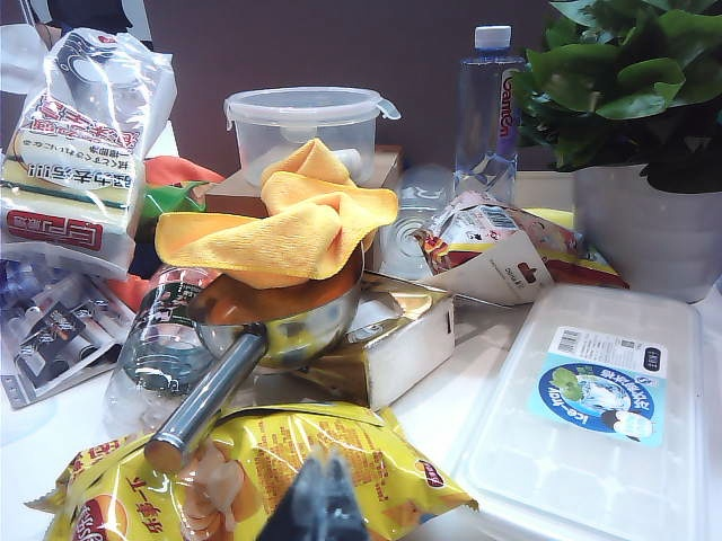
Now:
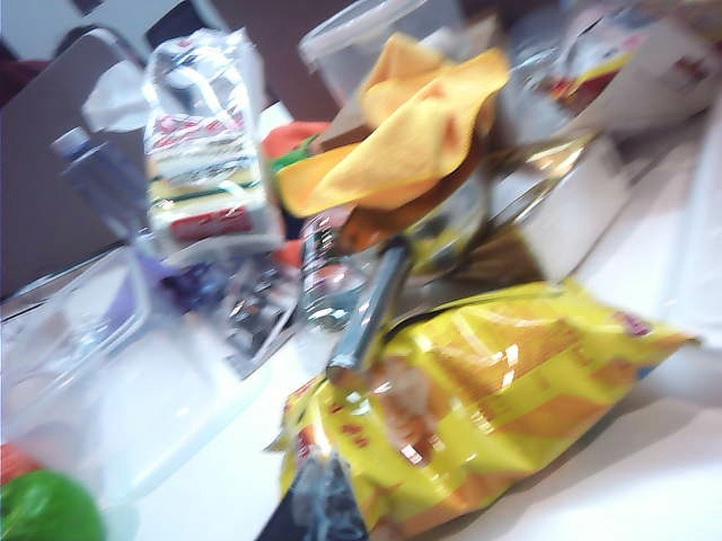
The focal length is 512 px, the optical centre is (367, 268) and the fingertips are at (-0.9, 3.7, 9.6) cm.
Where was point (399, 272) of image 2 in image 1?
[249, 361]
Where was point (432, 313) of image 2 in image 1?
[267, 411]
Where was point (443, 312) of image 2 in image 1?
[277, 413]
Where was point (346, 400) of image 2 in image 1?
[152, 477]
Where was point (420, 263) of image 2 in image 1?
[268, 355]
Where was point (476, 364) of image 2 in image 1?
[291, 475]
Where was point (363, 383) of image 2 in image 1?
[179, 466]
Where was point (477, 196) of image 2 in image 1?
[341, 312]
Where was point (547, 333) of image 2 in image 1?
[361, 462]
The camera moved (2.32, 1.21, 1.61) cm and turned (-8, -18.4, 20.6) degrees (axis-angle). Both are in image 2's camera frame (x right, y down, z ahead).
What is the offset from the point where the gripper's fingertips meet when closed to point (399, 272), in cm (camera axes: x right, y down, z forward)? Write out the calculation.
In image 1: (249, 361)
Lens distortion: small
Without the rotation = (249, 361) rotated by (8, 18.4, -20.6) degrees = (439, 294)
Disparity in x = 439 - 399 = 40 px
Pixels from centre = 439 - 367 = 72 px
Depth = (focal length · move right - pixels from centre · move ahead) / disparity = (512 · 2.32 - 72 · 1.61) / 40 = (1187.84 - 115.92) / 40 = 1071.92 / 40 = 26.8 cm
Right of the camera = (x - centre x) · depth / focal length = (399 - 367) · 26.8 / 512 = 1.7 cm
Down from the camera = (y - centre y) · depth / focal length = (272 - 268) · 26.8 / 512 = 0.2 cm
From the fingertips = (right, down, depth) - fingertips = (1.7, 0.2, 26.8) - (-0.9, 3.7, 9.6) = (2.6, -3.5, 17.2) cm
Between the fingers? no
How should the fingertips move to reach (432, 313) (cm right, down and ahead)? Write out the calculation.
In image 1: (267, 411)
Lens distortion: small
Without the rotation = (267, 411) rotated by (8, 18.4, -20.6) degrees = (473, 334)
Disparity in x = 473 - 432 = 41 px
Pixels from centre = 473 - 367 = 106 px
Depth = (focal length · move right - pixels from centre · move ahead) / disparity = (512 · 2.32 - 106 · 1.61) / 41 = (1187.84 - 170.66) / 41 = 1017.18 / 41 = 24.8 cm
Right of the camera = (x - centre x) · depth / focal length = (432 - 367) · 24.8 / 512 = 3.1 cm
Down from the camera = (y - centre y) · depth / focal length = (313 - 268) · 24.8 / 512 = 2.2 cm
From the fingertips = (right, down, depth) - fingertips = (3.1, 2.2, 24.8) - (-0.9, 3.7, 9.6) = (4.0, -1.5, 15.2) cm
Between the fingers? no
